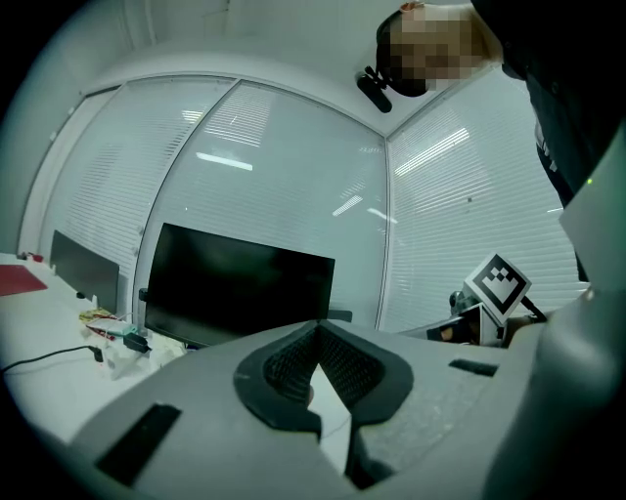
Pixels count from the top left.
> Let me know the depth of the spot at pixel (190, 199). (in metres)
about 0.523 m
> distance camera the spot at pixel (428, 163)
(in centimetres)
about 64.6 cm
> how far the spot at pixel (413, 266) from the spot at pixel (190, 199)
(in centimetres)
about 111.5 cm
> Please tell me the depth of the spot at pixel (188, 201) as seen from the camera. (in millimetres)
about 519 mm
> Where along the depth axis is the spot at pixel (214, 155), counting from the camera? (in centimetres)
about 57.4 cm
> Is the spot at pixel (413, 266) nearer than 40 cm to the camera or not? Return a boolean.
false
